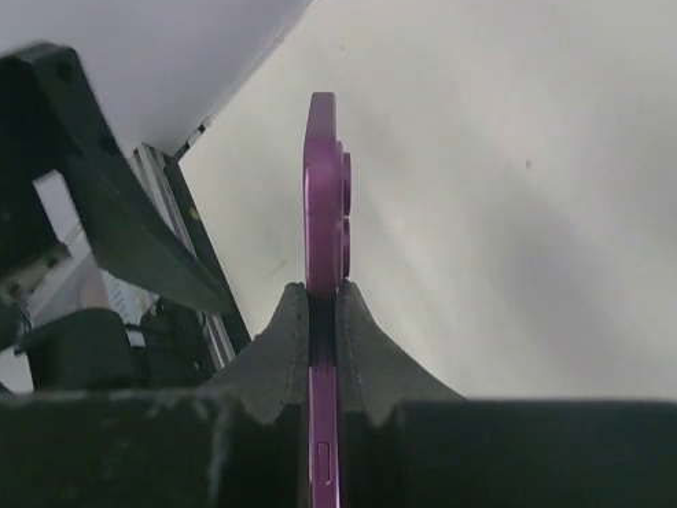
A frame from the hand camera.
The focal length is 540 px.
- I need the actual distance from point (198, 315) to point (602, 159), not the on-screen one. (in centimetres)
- 36.9 cm
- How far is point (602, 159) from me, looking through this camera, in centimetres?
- 33.6 cm
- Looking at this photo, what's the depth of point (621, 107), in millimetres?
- 336 mm
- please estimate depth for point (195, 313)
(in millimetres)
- 517 mm
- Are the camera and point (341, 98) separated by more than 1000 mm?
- No
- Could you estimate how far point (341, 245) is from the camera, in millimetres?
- 133 mm
